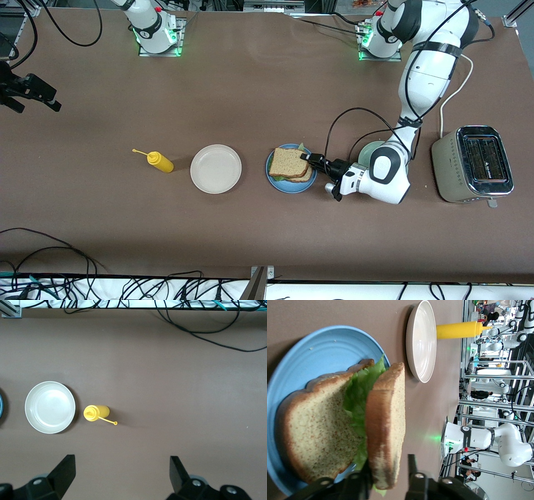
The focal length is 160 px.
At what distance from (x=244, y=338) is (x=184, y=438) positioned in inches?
16.76

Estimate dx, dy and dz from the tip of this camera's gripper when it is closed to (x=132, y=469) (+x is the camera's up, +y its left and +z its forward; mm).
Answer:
(-199, -3, 437)

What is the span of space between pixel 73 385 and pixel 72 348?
144 mm

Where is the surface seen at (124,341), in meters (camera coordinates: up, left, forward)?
(0.226, 0.040, 0.612)

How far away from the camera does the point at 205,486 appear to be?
0.333ft

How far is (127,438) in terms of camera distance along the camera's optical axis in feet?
1.98

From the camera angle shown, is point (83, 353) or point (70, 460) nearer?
point (70, 460)

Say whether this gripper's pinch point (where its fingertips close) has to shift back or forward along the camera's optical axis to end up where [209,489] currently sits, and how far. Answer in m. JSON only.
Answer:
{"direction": "back", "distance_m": 0.061}

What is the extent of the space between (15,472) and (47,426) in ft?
0.75

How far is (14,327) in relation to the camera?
64.7cm

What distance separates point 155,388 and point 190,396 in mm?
130

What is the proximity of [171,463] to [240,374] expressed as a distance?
582 mm

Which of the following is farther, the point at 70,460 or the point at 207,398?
the point at 207,398

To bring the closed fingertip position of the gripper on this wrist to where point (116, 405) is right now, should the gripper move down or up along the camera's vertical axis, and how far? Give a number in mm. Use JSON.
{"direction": "up", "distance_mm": 43}

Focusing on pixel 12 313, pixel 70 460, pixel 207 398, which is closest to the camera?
pixel 70 460

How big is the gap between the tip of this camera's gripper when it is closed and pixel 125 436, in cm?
44.8

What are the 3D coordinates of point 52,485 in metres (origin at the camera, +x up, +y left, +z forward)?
(-0.059, 0.057, 0.112)

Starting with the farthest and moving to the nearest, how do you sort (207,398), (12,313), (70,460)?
(12,313) → (207,398) → (70,460)

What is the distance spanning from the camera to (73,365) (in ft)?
2.05

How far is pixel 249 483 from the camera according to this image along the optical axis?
0.57 metres

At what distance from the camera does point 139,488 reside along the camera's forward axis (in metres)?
0.60

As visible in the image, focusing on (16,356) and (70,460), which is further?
(16,356)

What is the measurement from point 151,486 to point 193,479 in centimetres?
55.3

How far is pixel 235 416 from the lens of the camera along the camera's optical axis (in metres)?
0.58

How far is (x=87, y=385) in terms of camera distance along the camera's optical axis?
0.62m

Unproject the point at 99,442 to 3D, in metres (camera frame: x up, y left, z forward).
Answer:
(-0.160, 0.133, 0.612)

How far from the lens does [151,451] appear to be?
59.7 cm
